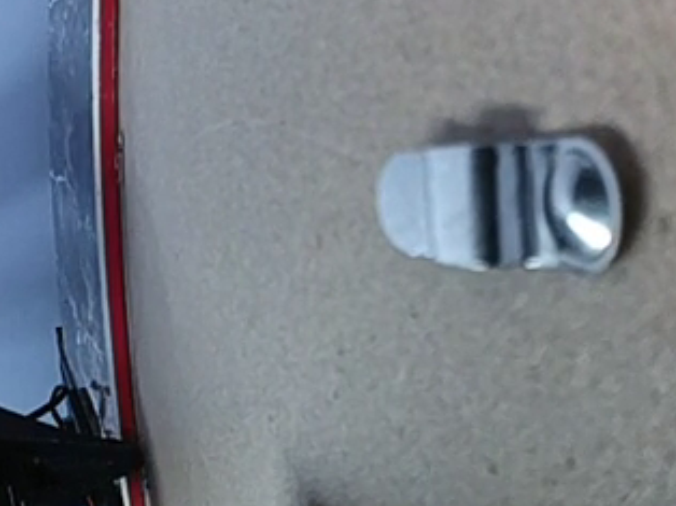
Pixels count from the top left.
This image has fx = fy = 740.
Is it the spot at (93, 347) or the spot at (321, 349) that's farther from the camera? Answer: That would be the spot at (93, 347).
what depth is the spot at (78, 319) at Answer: Roughly 593 millimetres.
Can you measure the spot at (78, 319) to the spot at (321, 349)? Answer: Straight line: 524 millimetres.
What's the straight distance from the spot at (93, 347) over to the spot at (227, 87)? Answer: Just about 422 millimetres.
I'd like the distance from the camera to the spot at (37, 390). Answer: Depth: 778 millimetres.
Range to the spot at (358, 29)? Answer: 95 millimetres from the camera.
